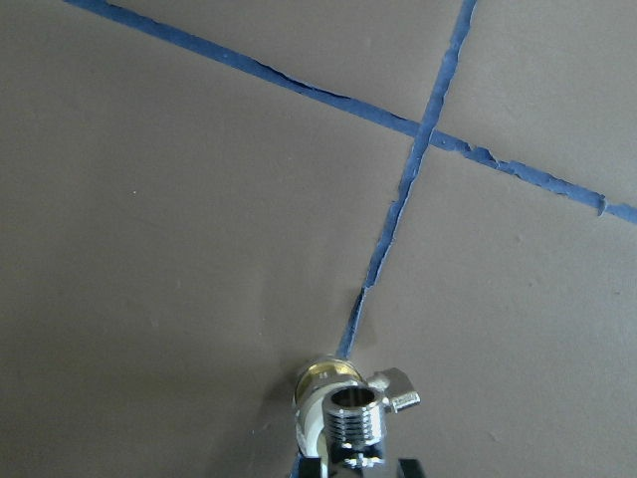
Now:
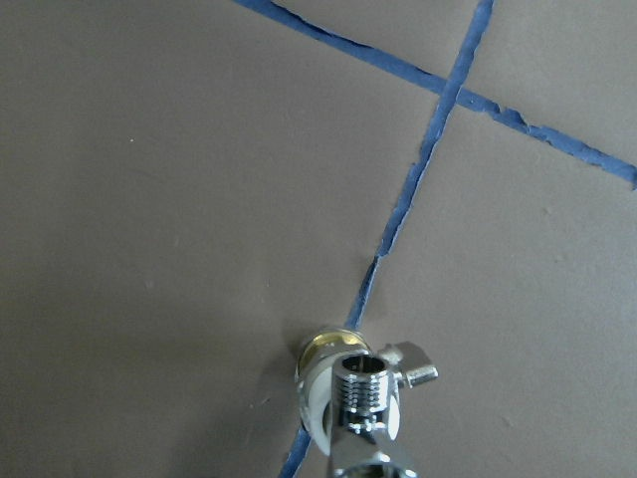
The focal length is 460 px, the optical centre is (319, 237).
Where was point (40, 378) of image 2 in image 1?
[58, 415]
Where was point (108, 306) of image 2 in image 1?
[119, 345]
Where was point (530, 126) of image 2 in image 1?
[498, 162]
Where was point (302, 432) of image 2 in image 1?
[300, 456]
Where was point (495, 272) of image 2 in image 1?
[474, 297]
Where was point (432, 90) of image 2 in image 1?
[407, 133]
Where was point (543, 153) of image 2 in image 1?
[513, 186]
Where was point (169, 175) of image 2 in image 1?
[170, 223]
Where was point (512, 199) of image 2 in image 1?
[486, 229]
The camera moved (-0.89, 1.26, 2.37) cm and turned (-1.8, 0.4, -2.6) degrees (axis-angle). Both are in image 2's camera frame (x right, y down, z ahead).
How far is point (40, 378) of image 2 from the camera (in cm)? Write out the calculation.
Same point in image 1: (58, 415)
Lens distortion: small
Without the rotation = (58, 415) rotated by (1.8, -0.4, 2.6) degrees = (49, 387)
Parallax in x = 49 - 40 = 9 px, too small to triangulate
Estimated depth ≈ 25.4 cm
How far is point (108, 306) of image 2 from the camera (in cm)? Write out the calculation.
Same point in image 1: (119, 345)
Lens distortion: small
Without the rotation = (119, 345) rotated by (1.8, -0.4, 2.6) degrees = (112, 321)
Parallax in y = 321 - 306 = 15 px
Pixels from centre = 321 - 237 = 84 px
Depth = (focal length * move down - pixels from centre * move ahead) / parallax = (460 * 1.26 - 84 * 2.37) / 15 = (579.6 - 199.08) / 15 = 380.52 / 15 = 25.4 cm
